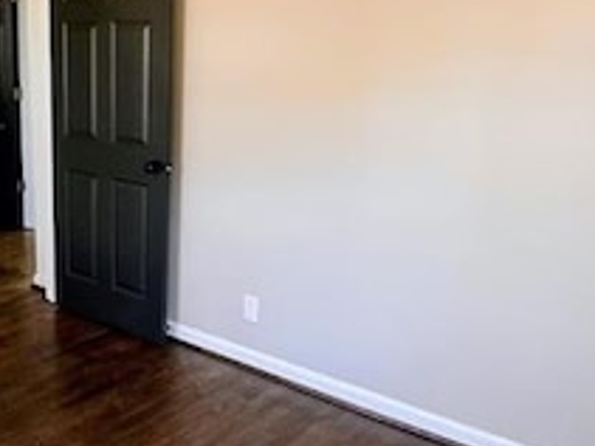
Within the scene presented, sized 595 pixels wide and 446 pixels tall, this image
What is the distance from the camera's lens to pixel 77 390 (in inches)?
120

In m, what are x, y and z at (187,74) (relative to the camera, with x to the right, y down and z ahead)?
(-0.52, -0.68, 3.34)

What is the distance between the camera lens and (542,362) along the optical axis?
2822 mm

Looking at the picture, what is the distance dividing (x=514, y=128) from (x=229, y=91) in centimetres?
116

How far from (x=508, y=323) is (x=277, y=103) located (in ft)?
3.91

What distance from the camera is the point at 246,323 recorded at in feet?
11.3

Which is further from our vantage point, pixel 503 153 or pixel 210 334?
pixel 210 334

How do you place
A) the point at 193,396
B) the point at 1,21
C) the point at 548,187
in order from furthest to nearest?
the point at 1,21 > the point at 193,396 > the point at 548,187

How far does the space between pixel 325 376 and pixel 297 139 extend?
1011mm

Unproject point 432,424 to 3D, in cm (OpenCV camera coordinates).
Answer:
(47, 77, 307)

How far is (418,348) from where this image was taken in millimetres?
3034

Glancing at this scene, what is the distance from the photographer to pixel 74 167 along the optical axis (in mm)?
3661

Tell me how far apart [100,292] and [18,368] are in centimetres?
67

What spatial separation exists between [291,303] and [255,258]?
0.83ft

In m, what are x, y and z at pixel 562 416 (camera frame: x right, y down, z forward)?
(0.84, 0.65, 2.83)

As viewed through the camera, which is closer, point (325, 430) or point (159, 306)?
point (325, 430)

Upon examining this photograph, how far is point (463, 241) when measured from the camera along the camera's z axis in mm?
2850

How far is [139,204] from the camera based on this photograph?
11.5 ft

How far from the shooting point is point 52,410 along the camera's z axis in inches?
113

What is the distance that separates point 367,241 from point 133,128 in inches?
47.3

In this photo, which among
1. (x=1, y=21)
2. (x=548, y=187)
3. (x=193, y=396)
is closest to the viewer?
(x=548, y=187)
